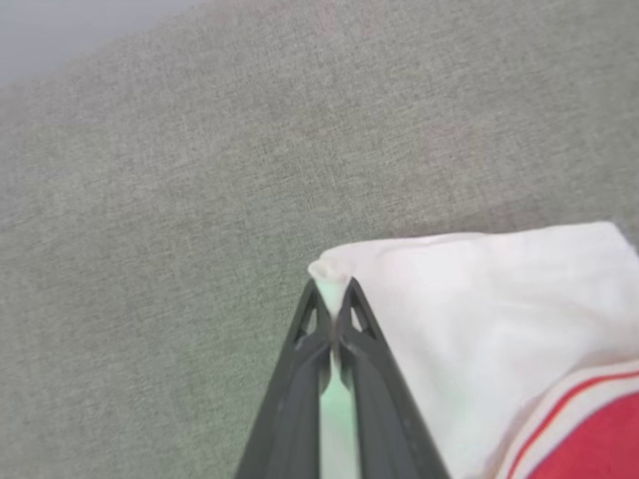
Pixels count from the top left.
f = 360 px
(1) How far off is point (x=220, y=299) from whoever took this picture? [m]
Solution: 0.152 m
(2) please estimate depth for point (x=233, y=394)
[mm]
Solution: 149 mm
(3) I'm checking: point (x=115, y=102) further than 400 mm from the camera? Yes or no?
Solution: no
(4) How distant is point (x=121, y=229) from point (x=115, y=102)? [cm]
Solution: 6.2 cm
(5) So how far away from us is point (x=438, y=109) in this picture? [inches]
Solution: 5.8 in
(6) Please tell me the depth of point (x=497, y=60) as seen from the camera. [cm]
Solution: 14.6 cm
